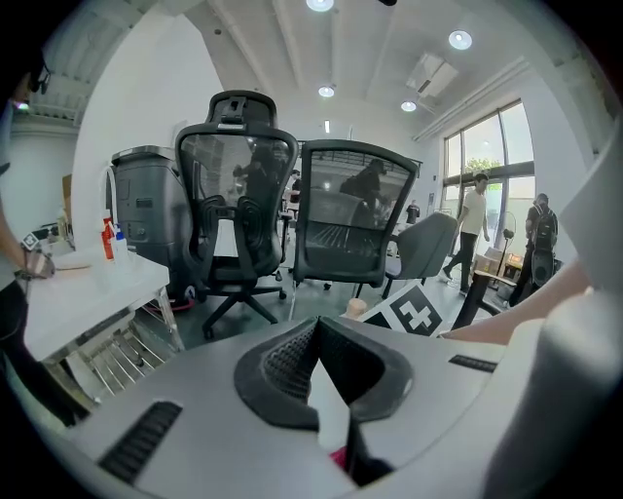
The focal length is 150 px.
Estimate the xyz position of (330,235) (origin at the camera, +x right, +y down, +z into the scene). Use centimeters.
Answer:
(7.6, -5.7, 67.4)

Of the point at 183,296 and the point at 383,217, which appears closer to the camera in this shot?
the point at 383,217

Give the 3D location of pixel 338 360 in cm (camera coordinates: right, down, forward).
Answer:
(1.6, 7.2, 8.0)

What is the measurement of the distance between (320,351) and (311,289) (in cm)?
128.1

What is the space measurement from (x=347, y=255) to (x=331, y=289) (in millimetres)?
783

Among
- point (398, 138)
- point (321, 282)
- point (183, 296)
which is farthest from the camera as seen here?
point (398, 138)

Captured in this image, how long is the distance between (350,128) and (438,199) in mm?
4006

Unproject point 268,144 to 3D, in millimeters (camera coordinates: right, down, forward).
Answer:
(-177, -399, 488)

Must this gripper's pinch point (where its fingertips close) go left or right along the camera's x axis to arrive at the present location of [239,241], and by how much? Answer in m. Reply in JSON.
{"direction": "left", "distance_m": 0.319}

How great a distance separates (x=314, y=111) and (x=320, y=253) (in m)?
6.132

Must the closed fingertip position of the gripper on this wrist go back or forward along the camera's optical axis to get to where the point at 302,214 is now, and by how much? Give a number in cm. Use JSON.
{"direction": "forward", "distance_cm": 53.6}

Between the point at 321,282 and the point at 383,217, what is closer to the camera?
the point at 383,217

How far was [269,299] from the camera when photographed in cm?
107.6

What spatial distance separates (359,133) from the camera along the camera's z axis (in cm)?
458.8

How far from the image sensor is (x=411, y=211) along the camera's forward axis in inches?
166.55

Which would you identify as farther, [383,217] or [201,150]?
[383,217]

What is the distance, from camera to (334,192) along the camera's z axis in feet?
1.890

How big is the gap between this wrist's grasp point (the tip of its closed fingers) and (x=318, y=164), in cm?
54.9

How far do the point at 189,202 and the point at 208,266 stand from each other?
0.972ft

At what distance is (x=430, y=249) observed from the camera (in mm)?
704

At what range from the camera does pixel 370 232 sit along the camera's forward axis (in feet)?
2.204

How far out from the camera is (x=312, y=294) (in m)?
1.269

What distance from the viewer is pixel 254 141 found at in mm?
469

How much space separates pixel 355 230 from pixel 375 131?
6.144m

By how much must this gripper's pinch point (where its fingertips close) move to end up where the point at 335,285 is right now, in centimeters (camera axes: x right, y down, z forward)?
(21.0, 33.0, 135.5)

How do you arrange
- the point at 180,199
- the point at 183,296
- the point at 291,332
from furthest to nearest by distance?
1. the point at 183,296
2. the point at 180,199
3. the point at 291,332

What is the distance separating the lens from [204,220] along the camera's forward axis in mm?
565
